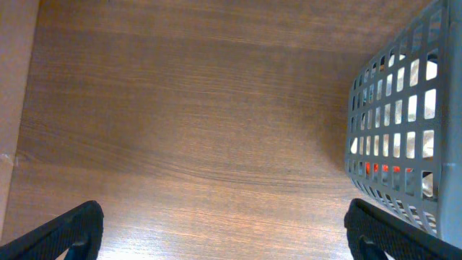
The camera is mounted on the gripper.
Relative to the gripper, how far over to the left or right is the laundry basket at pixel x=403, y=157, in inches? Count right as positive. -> +6.3
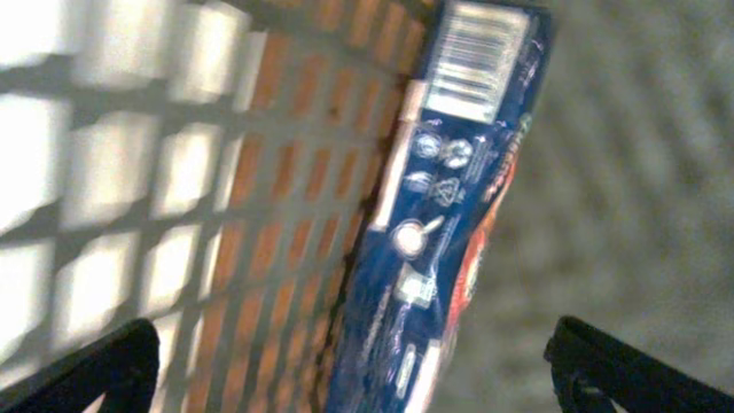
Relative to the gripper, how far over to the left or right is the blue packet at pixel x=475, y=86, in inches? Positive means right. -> +1.8
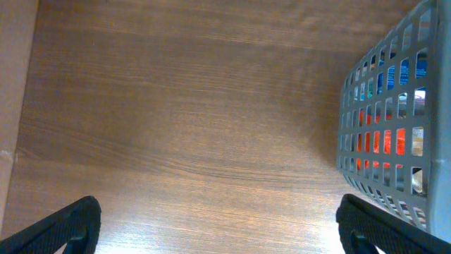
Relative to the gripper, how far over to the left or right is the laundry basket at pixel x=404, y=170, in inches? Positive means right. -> +6.3
